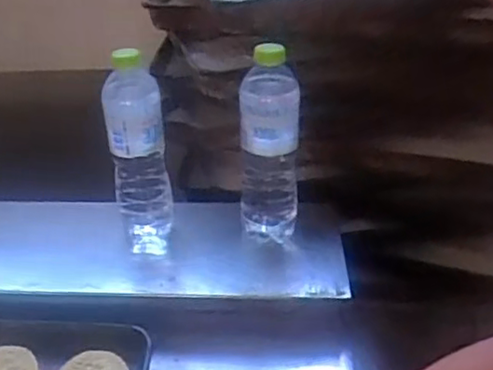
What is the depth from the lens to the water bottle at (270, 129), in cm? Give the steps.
Opposite edges: (269, 42), (269, 240)
True span parallel to the image plane: about 22.2 cm
Apparent span = 240 - 42 = 198 px
Focal length: about 640 px
Depth = focal length * true span / apparent span = 640 * 22.2 / 198 = 71.8 cm
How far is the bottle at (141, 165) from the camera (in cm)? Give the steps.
Opposite edges: (125, 48), (149, 254)
True span parallel to the image plane: about 23.5 cm
Apparent span = sqrt((149 - 125)^2 + (254 - 48)^2) = 207 px
Depth = focal length * true span / apparent span = 640 * 23.5 / 207 = 72.7 cm
